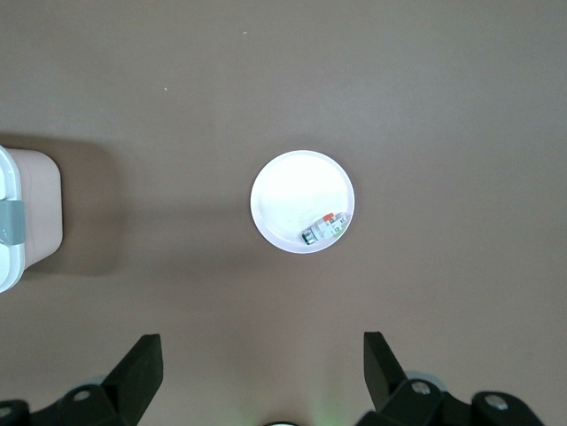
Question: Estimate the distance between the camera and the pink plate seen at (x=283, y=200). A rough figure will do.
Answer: 622 mm or so.

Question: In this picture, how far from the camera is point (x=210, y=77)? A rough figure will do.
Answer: Close to 592 mm.

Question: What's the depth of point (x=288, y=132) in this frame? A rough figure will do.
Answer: That's 605 mm.

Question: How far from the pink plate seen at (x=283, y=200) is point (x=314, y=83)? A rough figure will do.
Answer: Looks like 208 mm.

